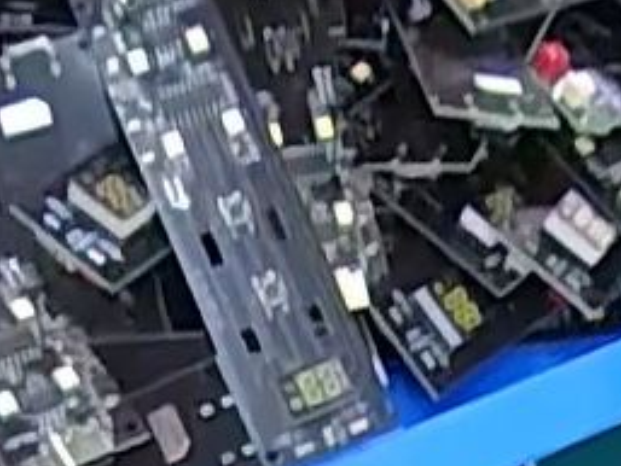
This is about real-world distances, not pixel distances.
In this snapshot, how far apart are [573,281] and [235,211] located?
6.5 centimetres

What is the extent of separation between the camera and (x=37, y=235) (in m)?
0.250

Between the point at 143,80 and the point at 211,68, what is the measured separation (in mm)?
12

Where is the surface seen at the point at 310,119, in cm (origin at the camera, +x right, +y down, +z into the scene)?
(0.0, -2.0, 26.9)

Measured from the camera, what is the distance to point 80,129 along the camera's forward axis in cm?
26.8

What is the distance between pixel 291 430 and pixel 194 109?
57 mm

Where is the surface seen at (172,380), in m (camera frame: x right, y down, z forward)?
(-0.022, 0.024, 0.245)

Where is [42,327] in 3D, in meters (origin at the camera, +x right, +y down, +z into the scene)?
(-0.045, 0.016, 0.252)

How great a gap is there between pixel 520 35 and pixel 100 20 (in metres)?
0.080

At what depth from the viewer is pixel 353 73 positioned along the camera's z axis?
0.284 m

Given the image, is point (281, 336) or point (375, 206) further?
point (375, 206)

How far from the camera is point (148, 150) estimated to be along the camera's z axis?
256mm

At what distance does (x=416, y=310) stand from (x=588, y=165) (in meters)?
0.044

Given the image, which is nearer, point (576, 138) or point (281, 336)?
point (281, 336)

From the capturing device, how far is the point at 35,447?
0.236m

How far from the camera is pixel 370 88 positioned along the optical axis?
0.945ft

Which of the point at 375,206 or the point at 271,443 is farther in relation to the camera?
the point at 375,206

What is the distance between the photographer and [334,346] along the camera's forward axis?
0.811 ft

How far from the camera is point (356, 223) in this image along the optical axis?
0.270m

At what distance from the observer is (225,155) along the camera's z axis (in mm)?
254
